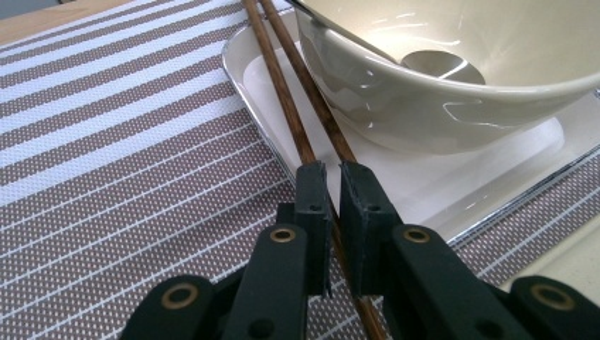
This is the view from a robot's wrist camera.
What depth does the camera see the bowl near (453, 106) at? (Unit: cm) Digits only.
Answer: 8.8
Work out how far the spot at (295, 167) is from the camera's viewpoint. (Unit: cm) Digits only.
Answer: 14.2
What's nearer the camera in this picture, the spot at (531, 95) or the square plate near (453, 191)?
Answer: spot at (531, 95)
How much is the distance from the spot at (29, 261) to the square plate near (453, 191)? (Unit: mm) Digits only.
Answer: 182
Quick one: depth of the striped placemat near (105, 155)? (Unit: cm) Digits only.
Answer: 15.1
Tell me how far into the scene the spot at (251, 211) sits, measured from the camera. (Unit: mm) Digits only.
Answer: 135
